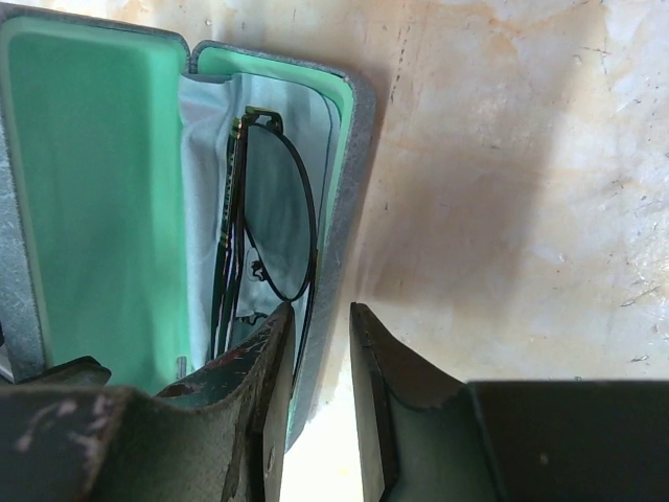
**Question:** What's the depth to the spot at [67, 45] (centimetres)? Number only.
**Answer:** 10.2

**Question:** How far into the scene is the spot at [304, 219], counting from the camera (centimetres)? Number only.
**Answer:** 14.3

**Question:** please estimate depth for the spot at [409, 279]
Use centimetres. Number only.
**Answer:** 14.4

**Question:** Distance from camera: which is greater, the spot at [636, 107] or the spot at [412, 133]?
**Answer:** spot at [412, 133]

